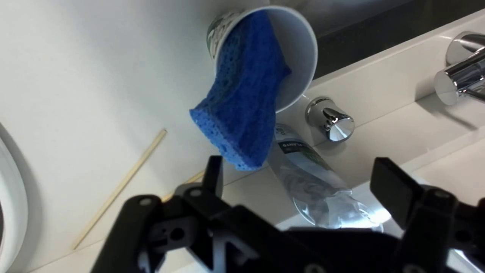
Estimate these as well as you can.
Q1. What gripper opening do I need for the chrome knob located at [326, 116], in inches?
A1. 1.5 inches

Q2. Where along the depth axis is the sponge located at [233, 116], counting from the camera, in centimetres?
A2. 18.1 centimetres

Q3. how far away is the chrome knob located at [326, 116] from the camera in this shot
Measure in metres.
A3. 0.362 metres

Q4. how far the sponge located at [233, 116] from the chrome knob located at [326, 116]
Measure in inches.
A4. 8.4 inches

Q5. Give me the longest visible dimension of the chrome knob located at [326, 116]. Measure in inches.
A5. 2.8 inches

